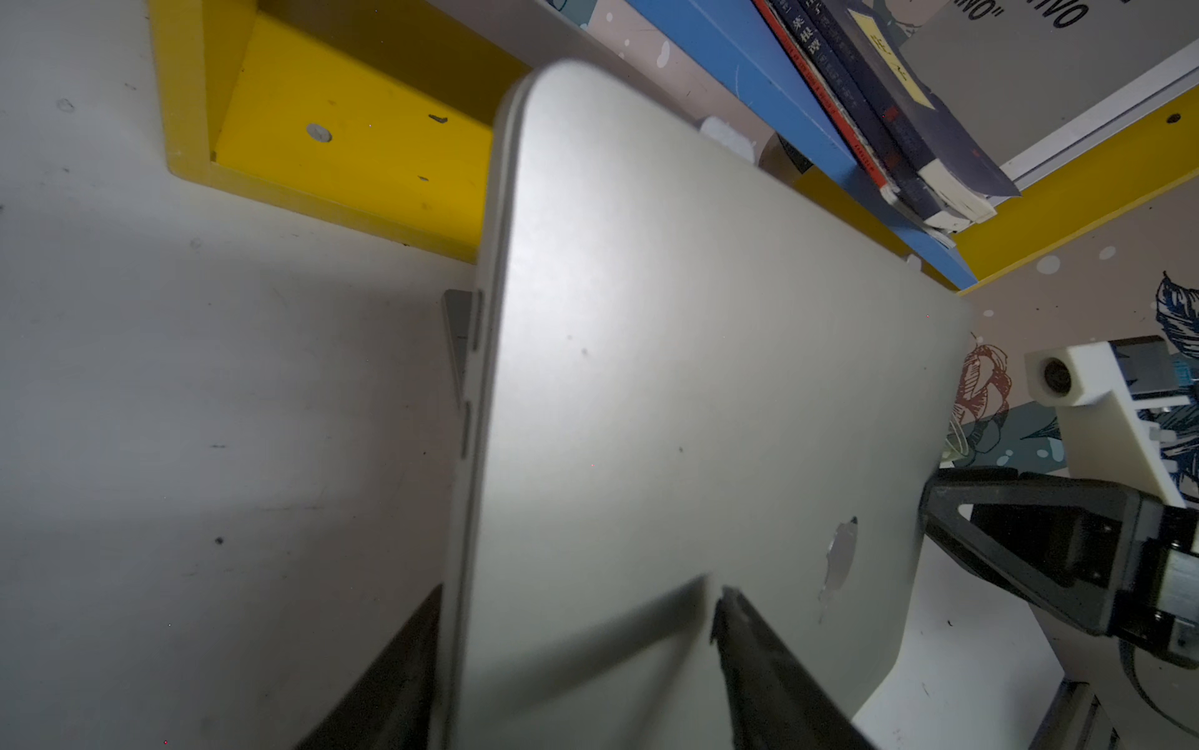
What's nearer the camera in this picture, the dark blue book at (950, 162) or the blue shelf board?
blue shelf board
